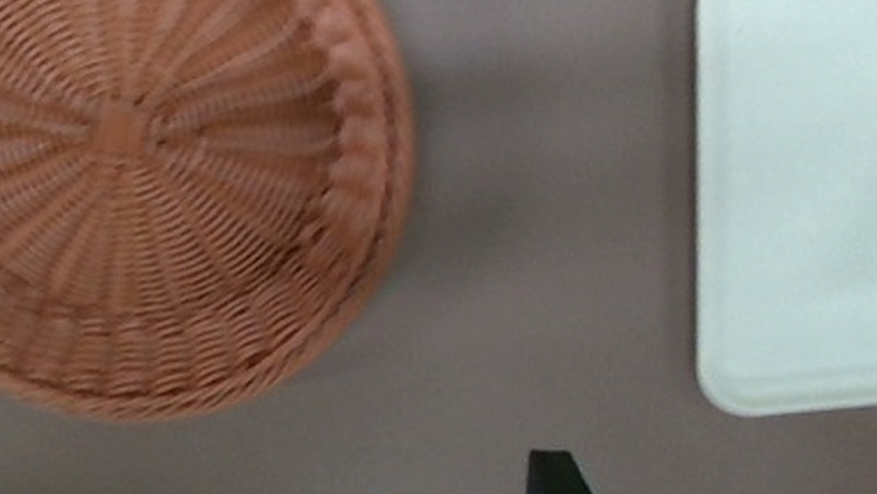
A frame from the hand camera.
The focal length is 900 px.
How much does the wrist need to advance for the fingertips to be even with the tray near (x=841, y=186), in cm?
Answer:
Close to 32.0 cm.
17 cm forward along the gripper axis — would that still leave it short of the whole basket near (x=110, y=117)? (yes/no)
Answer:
yes
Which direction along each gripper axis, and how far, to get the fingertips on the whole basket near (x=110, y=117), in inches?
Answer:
Go 4.1 in left, 1.2 in up and 12.4 in forward.
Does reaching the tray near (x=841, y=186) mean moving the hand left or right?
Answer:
Right, no doubt.
